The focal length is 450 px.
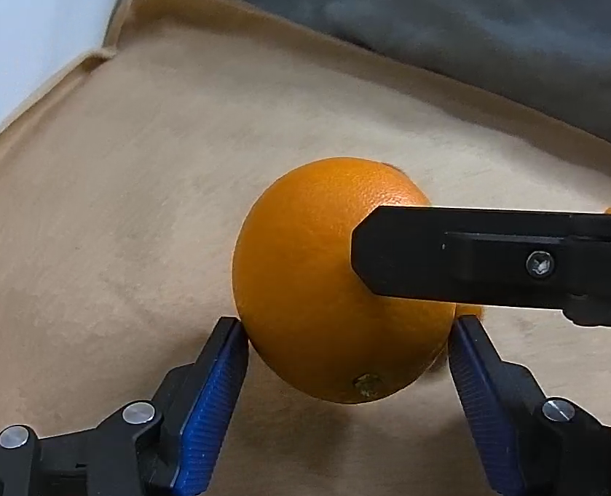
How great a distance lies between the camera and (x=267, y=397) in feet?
0.509

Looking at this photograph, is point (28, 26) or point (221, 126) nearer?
point (28, 26)

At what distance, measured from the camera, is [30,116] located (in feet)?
0.660

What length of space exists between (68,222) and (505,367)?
0.572ft

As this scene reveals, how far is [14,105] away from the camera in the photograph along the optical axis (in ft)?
0.623

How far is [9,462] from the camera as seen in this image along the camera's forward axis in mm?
62

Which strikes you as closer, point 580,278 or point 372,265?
point 580,278

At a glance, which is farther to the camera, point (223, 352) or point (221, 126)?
point (221, 126)

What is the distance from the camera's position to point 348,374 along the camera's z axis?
3.98 inches

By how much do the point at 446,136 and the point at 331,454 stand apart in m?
0.229

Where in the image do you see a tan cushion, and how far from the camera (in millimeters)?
(65, 235), 172 millimeters

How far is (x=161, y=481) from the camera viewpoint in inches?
2.66

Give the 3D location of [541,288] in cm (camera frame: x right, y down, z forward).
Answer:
(4.0, 0.8, 6.9)

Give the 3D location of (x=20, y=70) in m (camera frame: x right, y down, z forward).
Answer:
(-0.150, -0.086, 0.184)

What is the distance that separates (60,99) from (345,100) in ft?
0.602

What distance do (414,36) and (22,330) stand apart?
305mm

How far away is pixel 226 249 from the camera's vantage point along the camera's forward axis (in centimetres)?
19.2

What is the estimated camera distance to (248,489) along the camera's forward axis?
13.2 cm
